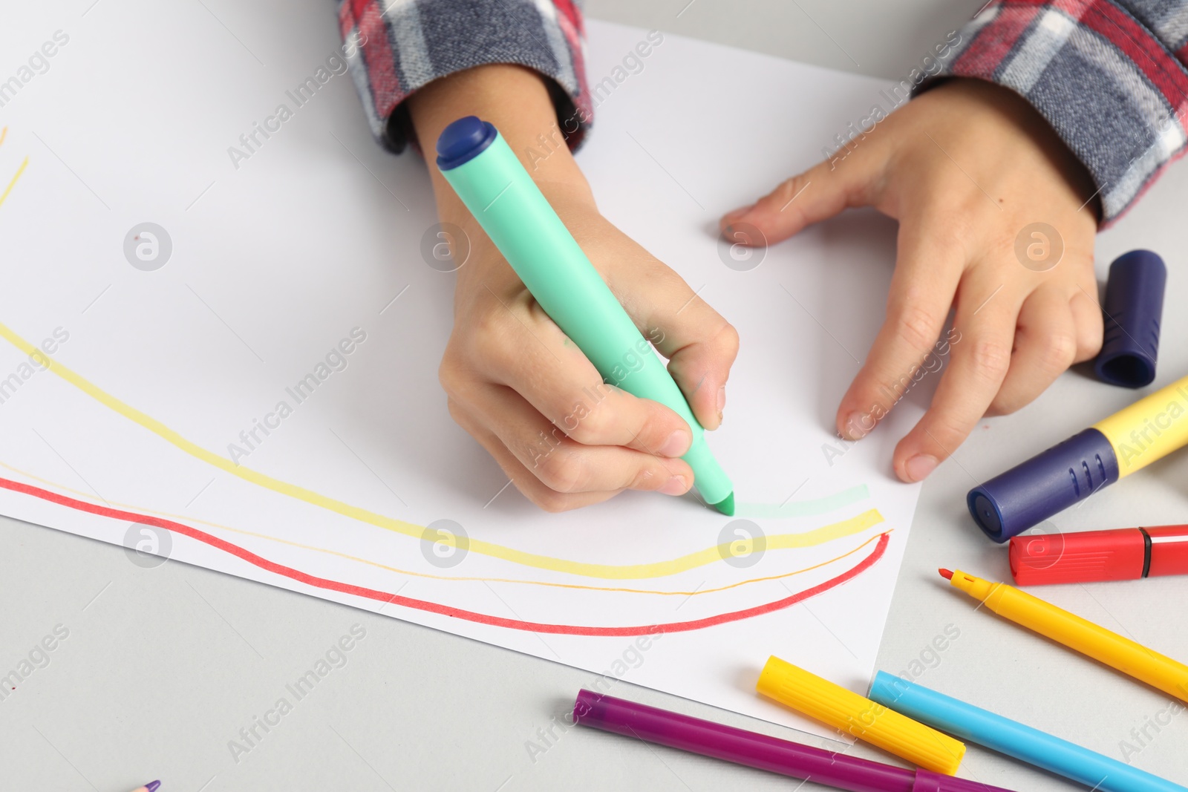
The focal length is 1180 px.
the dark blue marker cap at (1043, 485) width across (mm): 16
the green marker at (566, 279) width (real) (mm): 14
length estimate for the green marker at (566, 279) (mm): 108
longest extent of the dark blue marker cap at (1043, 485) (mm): 43
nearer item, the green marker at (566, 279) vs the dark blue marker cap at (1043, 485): green marker
